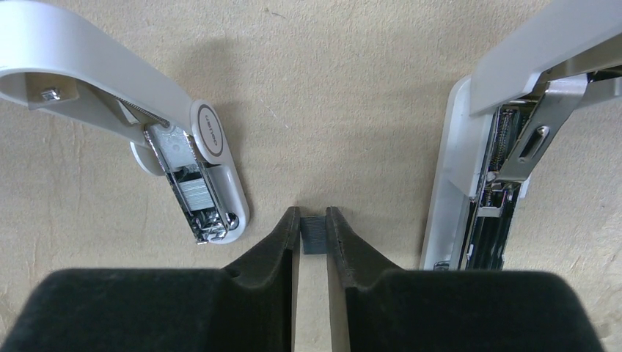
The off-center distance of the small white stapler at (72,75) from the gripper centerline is 5.1 centimeters left.
